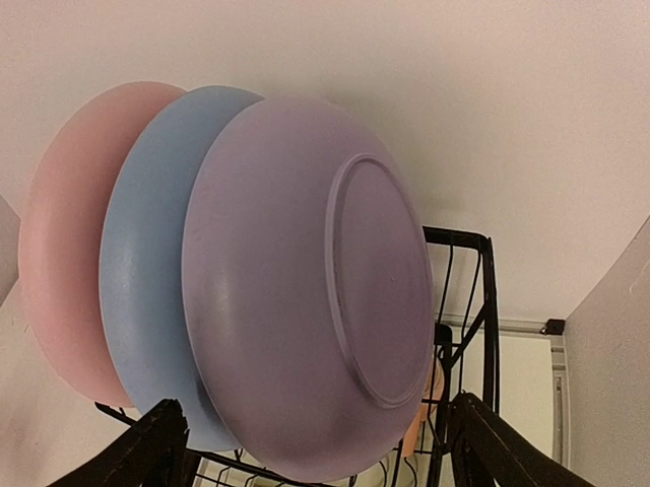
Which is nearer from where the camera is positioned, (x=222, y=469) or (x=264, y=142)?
(x=264, y=142)

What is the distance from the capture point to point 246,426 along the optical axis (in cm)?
10.0

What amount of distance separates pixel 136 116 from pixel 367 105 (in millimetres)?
202

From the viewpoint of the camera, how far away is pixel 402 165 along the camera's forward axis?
0.323 m

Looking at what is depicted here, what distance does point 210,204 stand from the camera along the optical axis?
0.099 meters

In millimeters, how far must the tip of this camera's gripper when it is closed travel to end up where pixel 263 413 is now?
18

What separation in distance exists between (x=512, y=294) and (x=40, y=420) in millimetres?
784

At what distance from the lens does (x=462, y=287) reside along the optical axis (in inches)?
17.47

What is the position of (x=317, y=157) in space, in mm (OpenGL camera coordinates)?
(0, 32, -126)

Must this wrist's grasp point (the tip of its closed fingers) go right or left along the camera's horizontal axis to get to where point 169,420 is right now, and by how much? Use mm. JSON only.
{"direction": "left", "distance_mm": 40}

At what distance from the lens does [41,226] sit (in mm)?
107

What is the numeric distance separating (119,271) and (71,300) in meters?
0.048

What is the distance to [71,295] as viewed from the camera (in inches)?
4.57

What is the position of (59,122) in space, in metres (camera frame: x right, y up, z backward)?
(-0.361, 0.170, -0.375)

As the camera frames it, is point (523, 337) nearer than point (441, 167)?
No

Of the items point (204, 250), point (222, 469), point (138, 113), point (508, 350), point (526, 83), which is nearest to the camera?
point (204, 250)

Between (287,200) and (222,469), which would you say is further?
(222,469)

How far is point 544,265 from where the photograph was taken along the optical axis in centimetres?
37.2

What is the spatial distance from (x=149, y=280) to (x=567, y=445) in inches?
21.02

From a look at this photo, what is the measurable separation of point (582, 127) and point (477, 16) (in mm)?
136

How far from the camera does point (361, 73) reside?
0.263 m

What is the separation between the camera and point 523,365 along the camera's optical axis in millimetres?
413

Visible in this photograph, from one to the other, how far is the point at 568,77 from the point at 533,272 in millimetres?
260

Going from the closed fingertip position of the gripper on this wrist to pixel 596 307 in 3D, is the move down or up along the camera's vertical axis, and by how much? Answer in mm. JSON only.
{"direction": "down", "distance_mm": 35}

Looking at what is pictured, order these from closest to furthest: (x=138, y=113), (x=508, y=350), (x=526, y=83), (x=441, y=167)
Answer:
1. (x=138, y=113)
2. (x=526, y=83)
3. (x=441, y=167)
4. (x=508, y=350)

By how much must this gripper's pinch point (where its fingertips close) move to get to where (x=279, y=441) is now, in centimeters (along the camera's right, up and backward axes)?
(-1.2, -1.5, -1.2)

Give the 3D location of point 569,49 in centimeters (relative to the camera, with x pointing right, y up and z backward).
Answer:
(19.3, 14.9, -19.0)
